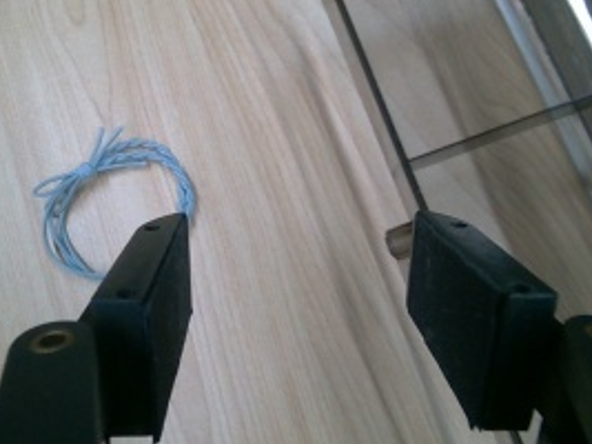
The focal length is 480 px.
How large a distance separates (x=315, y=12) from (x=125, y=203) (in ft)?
0.377

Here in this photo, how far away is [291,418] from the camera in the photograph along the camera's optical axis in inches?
7.05

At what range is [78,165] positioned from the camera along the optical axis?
19.1 cm

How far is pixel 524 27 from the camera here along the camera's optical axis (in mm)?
211

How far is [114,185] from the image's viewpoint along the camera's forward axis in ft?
0.625

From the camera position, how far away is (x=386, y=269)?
0.190m

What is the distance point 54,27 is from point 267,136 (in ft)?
0.348

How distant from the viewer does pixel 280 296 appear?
0.186m

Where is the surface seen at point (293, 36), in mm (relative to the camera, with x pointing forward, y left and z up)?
(205, 1, 79)

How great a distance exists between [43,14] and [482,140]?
0.195 meters

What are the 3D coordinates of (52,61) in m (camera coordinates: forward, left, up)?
(0.198, 0.105, 0.069)

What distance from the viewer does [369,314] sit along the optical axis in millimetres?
187

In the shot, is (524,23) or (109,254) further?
(524,23)

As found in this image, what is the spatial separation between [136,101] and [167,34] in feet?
0.108

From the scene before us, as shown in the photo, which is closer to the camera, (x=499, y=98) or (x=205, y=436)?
(x=205, y=436)

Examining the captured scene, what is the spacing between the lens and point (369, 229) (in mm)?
193

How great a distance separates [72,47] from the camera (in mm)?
200

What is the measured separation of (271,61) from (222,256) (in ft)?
0.279

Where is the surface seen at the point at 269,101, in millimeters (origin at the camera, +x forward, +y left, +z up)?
(200, 11, 50)

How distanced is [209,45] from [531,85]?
0.136m
